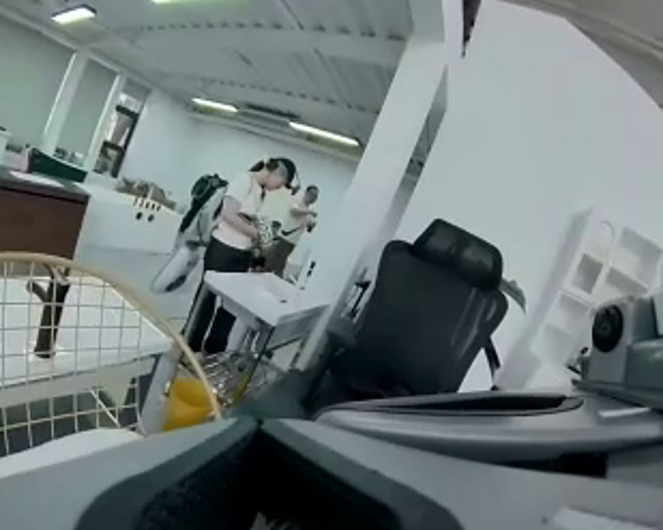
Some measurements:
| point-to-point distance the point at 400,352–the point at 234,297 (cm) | 75 |
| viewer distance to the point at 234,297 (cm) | 142 |
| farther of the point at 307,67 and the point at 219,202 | point at 307,67 |
